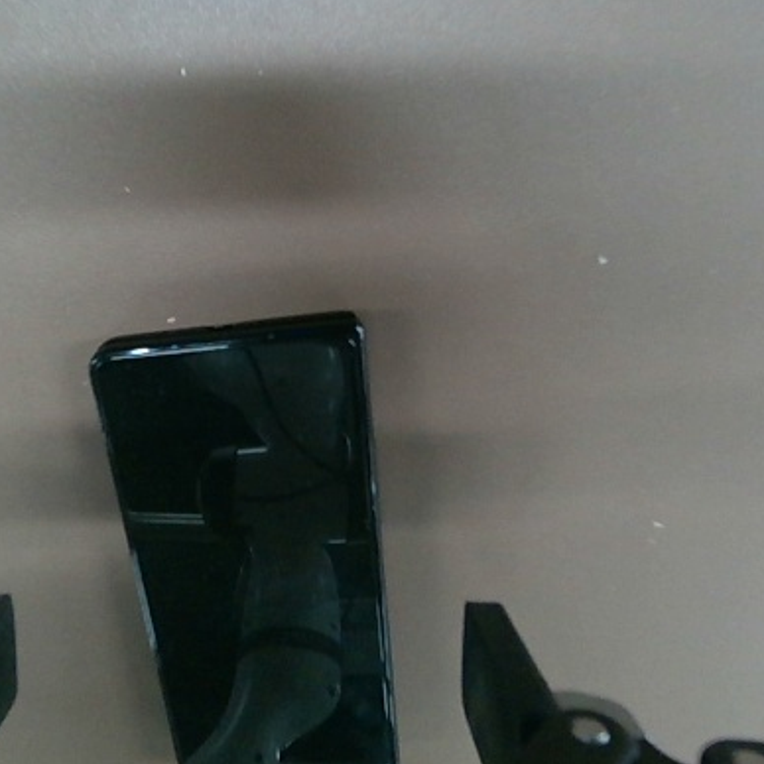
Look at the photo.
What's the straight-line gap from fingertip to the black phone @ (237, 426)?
51 mm away.
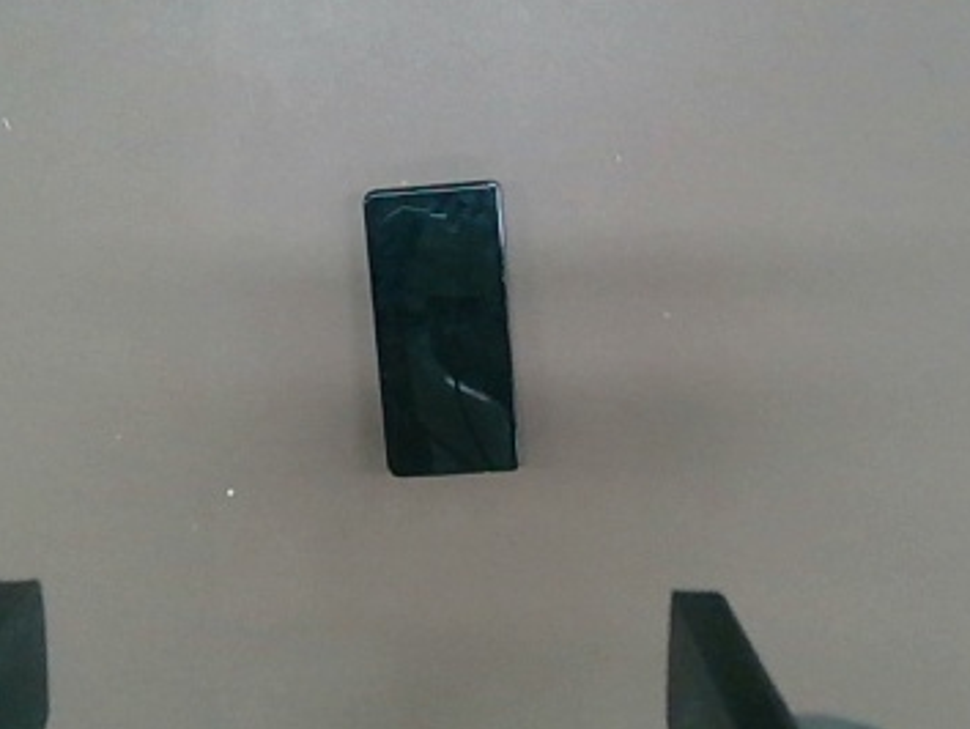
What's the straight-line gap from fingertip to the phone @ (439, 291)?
400 mm away.
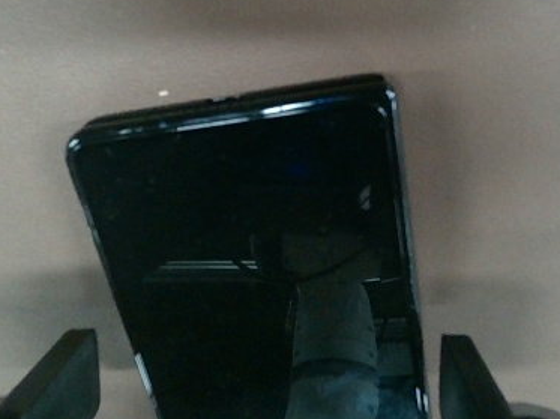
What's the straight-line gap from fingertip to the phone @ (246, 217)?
57 mm away.
